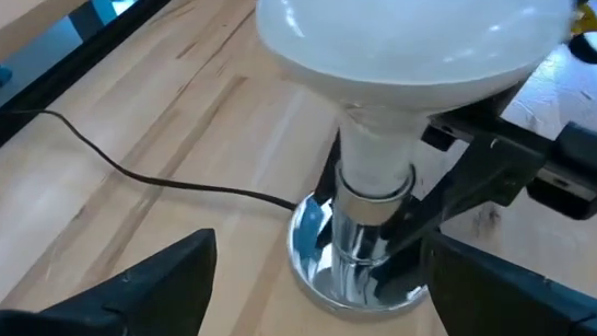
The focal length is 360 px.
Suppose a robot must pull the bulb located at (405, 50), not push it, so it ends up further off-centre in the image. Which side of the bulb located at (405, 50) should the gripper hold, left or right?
Right.
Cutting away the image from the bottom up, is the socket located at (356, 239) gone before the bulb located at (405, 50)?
Yes.
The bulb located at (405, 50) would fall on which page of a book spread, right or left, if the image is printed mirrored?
Left.
